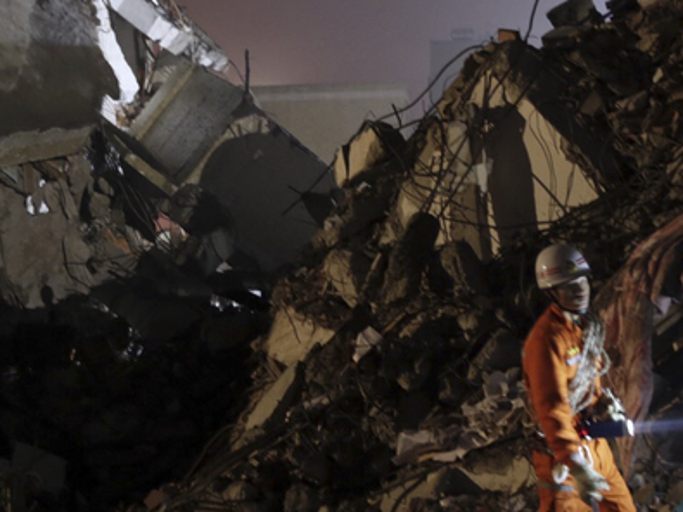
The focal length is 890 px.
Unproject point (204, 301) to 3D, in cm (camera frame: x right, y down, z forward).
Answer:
(-179, 59, 1135)

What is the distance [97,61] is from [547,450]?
1015 centimetres

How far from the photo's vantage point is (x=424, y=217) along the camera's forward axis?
24.7ft

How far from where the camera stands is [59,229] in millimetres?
11305

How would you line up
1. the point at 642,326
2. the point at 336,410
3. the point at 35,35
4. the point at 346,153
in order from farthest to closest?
the point at 35,35
the point at 346,153
the point at 336,410
the point at 642,326

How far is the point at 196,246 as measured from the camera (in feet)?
40.5

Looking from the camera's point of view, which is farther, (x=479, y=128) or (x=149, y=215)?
(x=149, y=215)

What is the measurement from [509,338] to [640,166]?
5.03ft

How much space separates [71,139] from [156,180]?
1.36m

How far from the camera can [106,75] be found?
41.5ft

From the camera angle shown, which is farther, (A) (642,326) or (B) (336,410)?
(B) (336,410)

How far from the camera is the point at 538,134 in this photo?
7.16 meters

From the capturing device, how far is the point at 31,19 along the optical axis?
11887 mm

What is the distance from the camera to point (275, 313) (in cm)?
834

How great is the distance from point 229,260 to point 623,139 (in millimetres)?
6890

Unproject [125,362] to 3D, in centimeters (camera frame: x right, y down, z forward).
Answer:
(-249, 122, 989)

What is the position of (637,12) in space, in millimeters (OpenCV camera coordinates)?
(2355, -1965, 7757)

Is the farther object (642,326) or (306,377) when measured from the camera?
(306,377)

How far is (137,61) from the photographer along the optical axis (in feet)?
44.0

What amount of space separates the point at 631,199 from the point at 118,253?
7.20m

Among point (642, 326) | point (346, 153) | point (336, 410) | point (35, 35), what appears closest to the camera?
point (642, 326)

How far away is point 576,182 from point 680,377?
2469 mm

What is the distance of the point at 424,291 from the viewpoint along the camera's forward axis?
7271 millimetres
